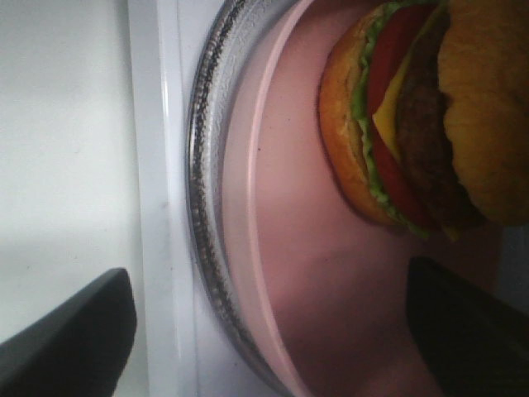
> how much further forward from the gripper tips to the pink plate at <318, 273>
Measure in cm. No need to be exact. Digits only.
7
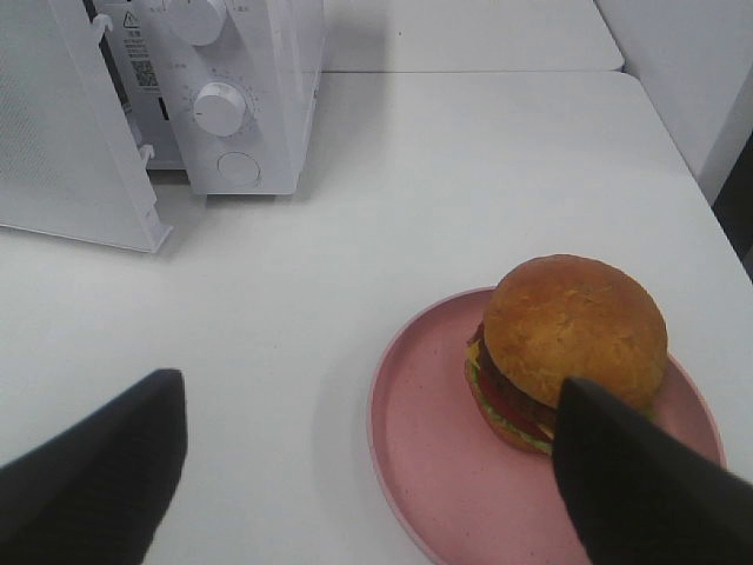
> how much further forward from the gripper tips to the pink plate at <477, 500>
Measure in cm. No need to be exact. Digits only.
16
